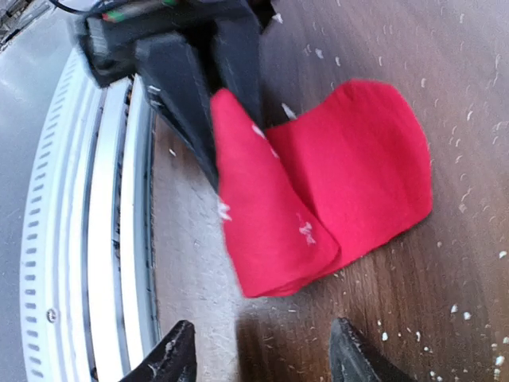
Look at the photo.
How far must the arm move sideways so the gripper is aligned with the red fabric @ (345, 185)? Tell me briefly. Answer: 1.6 inches right, more or less.
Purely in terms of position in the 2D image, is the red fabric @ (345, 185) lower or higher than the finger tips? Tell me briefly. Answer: The red fabric @ (345, 185) is higher in the 2D image.
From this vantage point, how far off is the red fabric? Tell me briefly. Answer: I'd say 5.1 inches.
